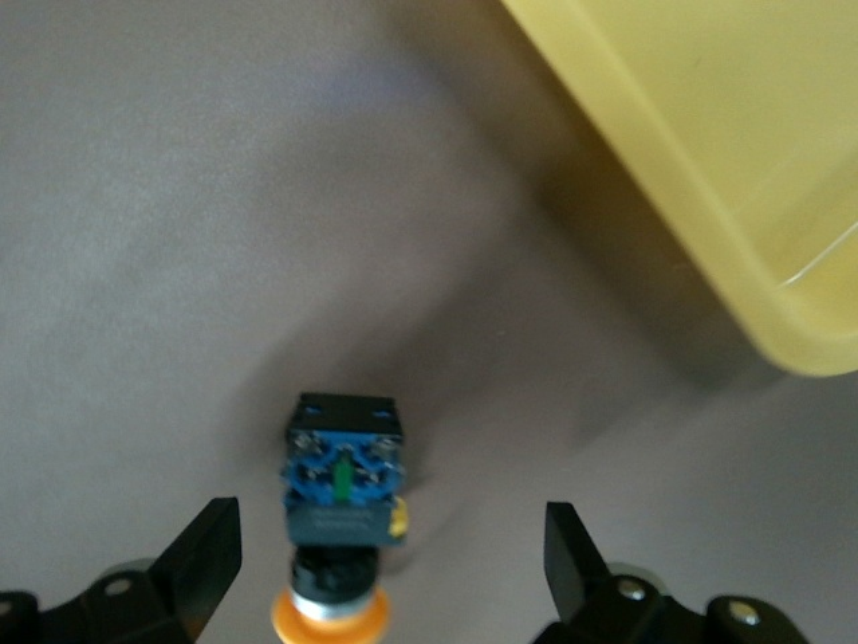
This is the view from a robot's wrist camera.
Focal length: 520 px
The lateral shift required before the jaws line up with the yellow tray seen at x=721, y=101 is 10.3 centimetres right.
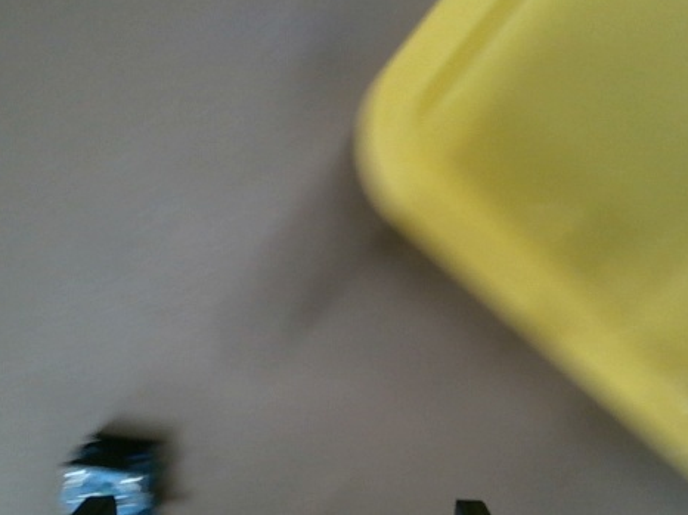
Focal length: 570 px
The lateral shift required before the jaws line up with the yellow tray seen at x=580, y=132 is 11.0 centimetres right.
